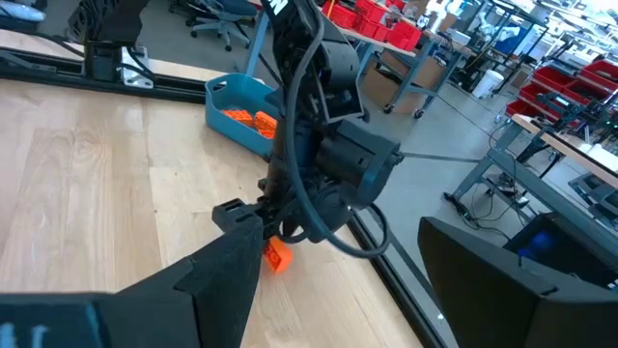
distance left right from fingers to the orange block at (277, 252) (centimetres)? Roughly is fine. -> 5 centimetres left.
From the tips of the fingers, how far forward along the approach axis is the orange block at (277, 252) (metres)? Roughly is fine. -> Around 0.25 metres.
